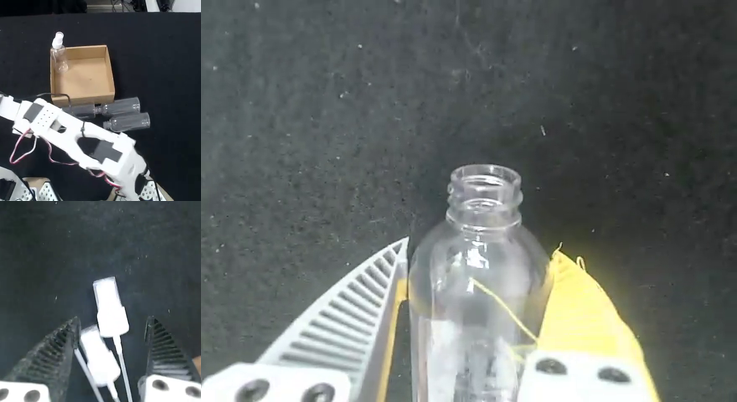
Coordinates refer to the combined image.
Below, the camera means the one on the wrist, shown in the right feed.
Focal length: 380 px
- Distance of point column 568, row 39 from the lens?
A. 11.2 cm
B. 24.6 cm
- A
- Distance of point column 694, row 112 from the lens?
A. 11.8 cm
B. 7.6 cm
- A
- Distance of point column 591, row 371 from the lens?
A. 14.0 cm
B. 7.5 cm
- B
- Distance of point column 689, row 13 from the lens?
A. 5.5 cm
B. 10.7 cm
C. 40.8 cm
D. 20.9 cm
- B
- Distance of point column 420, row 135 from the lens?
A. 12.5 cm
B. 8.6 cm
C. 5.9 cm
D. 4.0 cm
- A
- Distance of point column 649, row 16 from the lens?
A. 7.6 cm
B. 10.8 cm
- B
